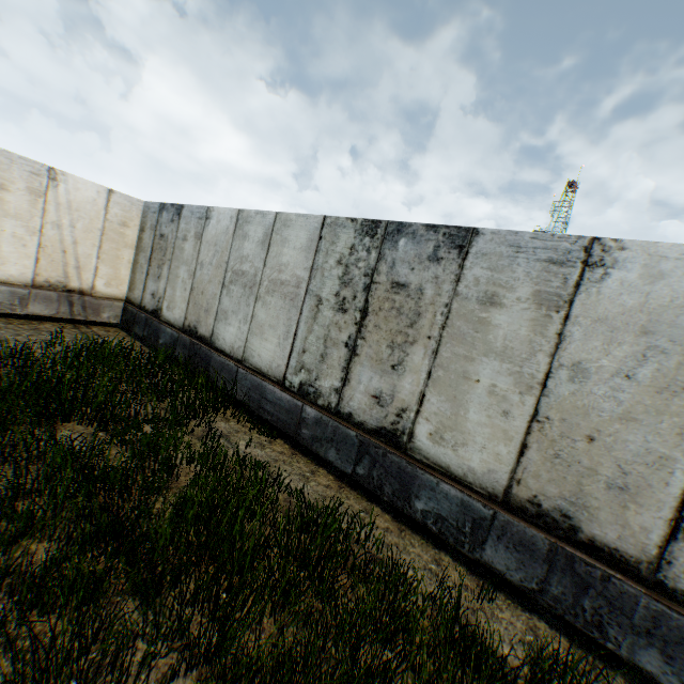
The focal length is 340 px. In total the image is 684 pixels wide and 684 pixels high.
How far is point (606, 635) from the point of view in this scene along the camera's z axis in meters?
3.10

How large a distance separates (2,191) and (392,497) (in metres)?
10.4

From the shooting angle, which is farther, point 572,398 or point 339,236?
point 339,236

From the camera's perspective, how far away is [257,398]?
6.23 m

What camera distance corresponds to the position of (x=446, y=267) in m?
4.28

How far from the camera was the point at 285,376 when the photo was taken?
19.3 feet

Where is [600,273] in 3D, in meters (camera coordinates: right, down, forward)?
(2.52, -0.67, 3.34)

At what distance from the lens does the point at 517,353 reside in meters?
3.73

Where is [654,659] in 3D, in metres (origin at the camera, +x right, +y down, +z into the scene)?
(2.65, 2.70, 2.90)

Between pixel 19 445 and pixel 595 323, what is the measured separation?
5.95 metres

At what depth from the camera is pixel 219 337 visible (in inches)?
281

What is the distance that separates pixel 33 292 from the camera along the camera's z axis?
8516 mm

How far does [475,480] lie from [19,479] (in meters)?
4.56

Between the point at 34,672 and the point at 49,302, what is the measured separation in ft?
31.3

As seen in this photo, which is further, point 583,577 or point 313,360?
point 313,360

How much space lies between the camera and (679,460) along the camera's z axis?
2922 mm

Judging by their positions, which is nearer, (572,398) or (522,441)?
(572,398)

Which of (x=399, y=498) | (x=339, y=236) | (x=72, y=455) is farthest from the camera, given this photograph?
(x=339, y=236)

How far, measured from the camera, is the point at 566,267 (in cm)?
351

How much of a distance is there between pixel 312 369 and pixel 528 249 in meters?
3.40

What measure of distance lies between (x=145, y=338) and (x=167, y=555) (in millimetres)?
7686

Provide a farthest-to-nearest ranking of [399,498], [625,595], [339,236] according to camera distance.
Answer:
[339,236]
[399,498]
[625,595]

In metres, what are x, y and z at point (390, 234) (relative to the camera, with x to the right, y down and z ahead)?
(0.68, -1.51, 4.80)
